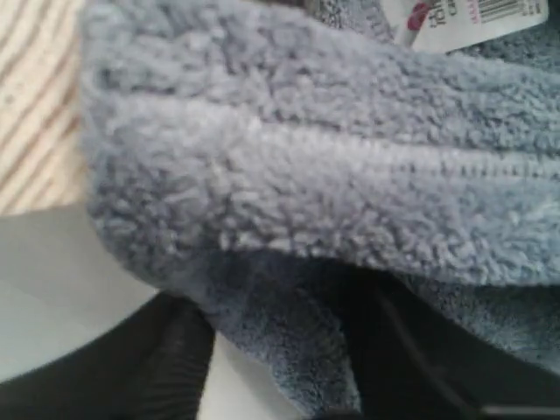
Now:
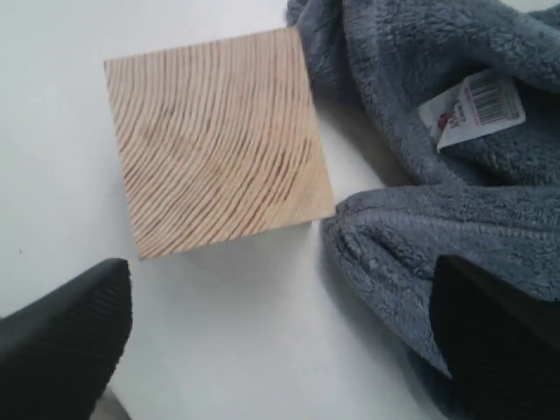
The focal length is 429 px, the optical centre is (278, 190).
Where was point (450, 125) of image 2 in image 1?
[429, 22]
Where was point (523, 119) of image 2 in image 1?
[545, 17]
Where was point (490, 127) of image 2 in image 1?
[494, 27]
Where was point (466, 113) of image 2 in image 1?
[459, 1]
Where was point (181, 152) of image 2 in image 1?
out of view
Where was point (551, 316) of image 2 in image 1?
on the gripper
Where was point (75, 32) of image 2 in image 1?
out of view
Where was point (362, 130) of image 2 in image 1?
hidden
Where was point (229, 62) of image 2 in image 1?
out of view
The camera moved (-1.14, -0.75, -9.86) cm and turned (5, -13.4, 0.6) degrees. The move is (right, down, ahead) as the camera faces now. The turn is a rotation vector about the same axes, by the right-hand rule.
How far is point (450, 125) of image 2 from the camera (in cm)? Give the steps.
In image 1: (429, 22)
Lens distortion: small
With the camera's turn undone = (429, 22) rotated by (-5, 13.4, -0.6) degrees = (545, 45)
Disparity in x = 545 − 450 = 95 px
Pixels from centre = 545 − 278 = 267 px
Depth = (focal length × move right − pixels from centre × move ahead) ÷ disparity = (429 × (-1.14) − 267 × (-9.86)) ÷ 95 = (-489.06 − (-2632.62)) ÷ 95 = 2143.56 ÷ 95 = 22.6 cm
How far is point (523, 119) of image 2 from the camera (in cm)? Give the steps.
In image 1: (545, 17)
Lens distortion: small
With the camera's turn undone = (545, 17) rotated by (-5, 13.4, -0.6) degrees = (695, 26)
Disparity in x = 695 − 523 = 172 px
Pixels from centre = 695 − 278 = 417 px
Depth = (focal length × move right − pixels from centre × move ahead) ÷ disparity = (429 × (-1.14) − 417 × (-9.86)) ÷ 172 = (-489.06 − (-4111.62)) ÷ 172 = 3622.56 ÷ 172 = 21.1 cm
